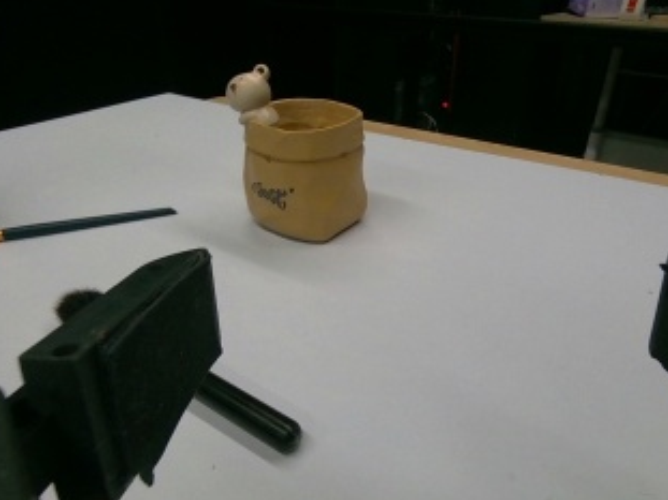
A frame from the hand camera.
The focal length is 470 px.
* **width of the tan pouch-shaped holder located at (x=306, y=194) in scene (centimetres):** 7.5
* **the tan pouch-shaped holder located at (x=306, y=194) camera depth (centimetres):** 28.9
